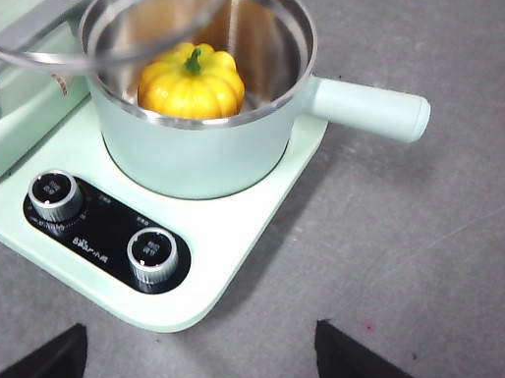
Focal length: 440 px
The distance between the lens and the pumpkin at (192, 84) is 13 inches.
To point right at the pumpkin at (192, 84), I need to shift 0 inches to the left and 2 inches up.
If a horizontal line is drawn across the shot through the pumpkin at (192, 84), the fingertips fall below it.
